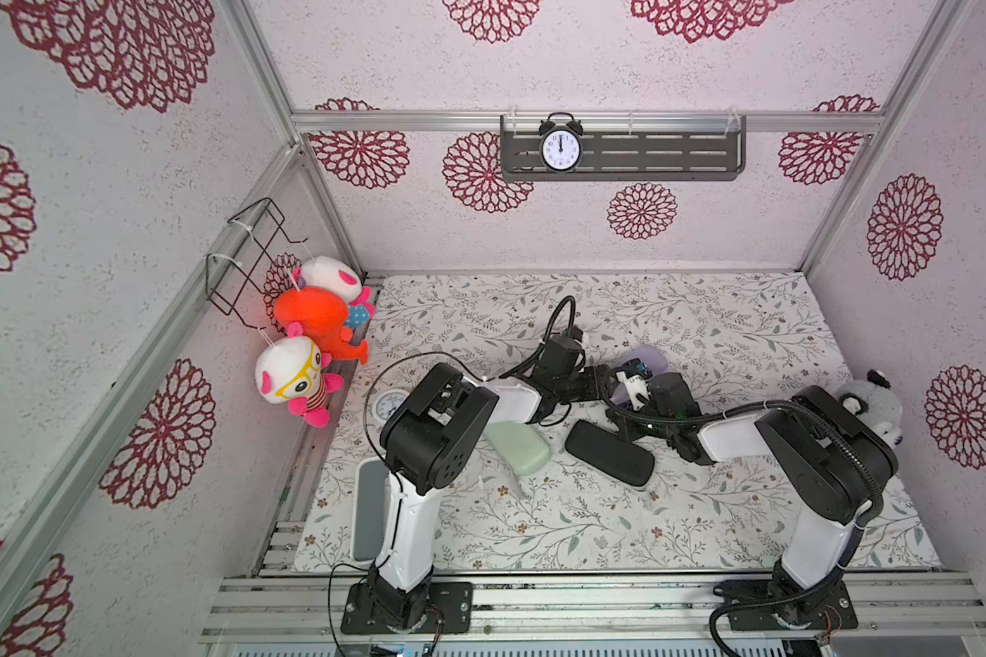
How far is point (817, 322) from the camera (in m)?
1.14
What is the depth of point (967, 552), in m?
0.79
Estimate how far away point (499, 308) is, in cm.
117.2
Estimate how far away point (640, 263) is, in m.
1.28
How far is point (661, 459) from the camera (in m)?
0.92
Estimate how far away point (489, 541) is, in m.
0.82
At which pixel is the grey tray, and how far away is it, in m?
(370, 481), 0.842 m
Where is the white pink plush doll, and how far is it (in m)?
(322, 272), 0.961 m
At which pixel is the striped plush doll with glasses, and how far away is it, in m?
(289, 369), 0.813 m
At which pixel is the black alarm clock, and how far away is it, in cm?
(561, 150), 92.0 cm
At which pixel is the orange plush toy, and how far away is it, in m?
(308, 311), 0.916 m
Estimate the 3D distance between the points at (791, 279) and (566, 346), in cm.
74.8
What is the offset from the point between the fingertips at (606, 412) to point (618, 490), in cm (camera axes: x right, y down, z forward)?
1.4, 12.7, -9.6
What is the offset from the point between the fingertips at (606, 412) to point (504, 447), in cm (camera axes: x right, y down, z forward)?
-20.3, 5.6, -6.5
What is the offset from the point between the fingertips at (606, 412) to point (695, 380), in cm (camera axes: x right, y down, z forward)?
20.3, -5.7, 6.4
